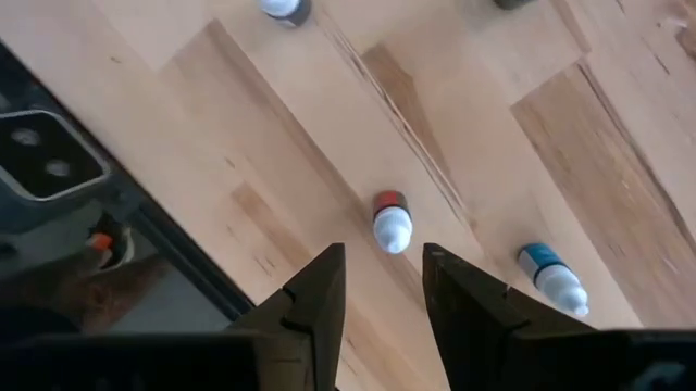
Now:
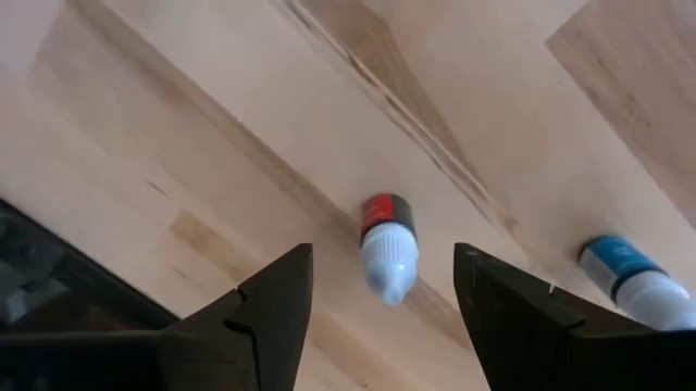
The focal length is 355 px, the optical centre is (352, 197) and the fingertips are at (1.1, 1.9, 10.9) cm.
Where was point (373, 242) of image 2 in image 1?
[384, 216]
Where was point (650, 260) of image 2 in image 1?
[560, 258]
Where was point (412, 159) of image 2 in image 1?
[413, 169]
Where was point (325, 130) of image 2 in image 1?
[359, 140]
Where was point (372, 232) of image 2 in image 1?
[384, 211]
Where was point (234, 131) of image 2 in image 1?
[295, 131]
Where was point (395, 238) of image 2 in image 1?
[398, 216]
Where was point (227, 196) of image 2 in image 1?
[280, 176]
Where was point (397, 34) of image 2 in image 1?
[417, 86]
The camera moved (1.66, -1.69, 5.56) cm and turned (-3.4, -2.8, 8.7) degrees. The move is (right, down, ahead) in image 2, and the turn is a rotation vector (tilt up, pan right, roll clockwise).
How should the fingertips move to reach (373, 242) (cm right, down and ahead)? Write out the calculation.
Same point in image 1: (384, 216)
Lens distortion: small
Corrected for the turn = (384, 216) rotated by (3.4, 2.8, -8.7) degrees = (402, 189)
Disparity in y = 189 - 242 = -53 px
Pixels from centre = 189 - 197 = -8 px
Depth = (focal length · move down - pixels from centre · move ahead) / disparity = (355 · (-1.69) - (-8) · 5.56) / (-53) = (-599.95 - (-44.48)) / (-53) = -555.47 / (-53) = 10.5 cm
Right of the camera = (x - centre x) · depth / focal length = (373 - 352) · 10.5 / 355 = 0.6 cm
Down from the camera = (y - centre y) · depth / focal length = (242 - 197) · 10.5 / 355 = 1.3 cm
Offset = (right, down, depth) - fingertips = (0.6, 1.3, 10.5) - (1.1, 1.9, 10.9) = (-0.5, -0.6, -0.4) cm
Would closing now pinch that exact spot? yes
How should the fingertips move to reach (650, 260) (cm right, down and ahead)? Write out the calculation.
Same point in image 1: (560, 258)
Lens distortion: small
Corrected for the turn = (560, 258) rotated by (3.4, 2.8, -8.7) degrees = (588, 204)
Disparity in x = 588 - 650 = -62 px
Pixels from centre = 588 - 352 = 236 px
Depth = (focal length · move right - pixels from centre · move ahead) / disparity = (355 · 1.66 - 236 · 5.56) / (-62) = (589.3 - 1312.16) / (-62) = -722.86 / (-62) = 11.7 cm
Right of the camera ≈ 10.0 cm
Down from the camera ≈ 2.1 cm
Offset = (right, down, depth) - fingertips = (10.0, 2.1, 11.7) - (1.1, 1.9, 10.9) = (8.9, 0.2, 0.8) cm
Would closing now pinch that exact spot? no
